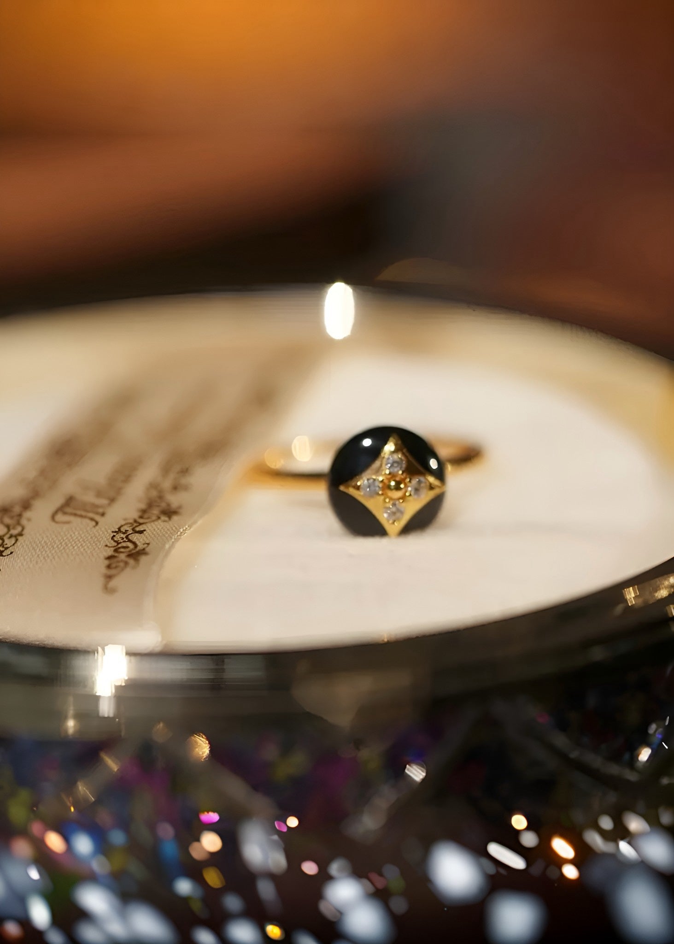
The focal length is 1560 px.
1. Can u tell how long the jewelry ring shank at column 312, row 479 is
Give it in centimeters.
1.9
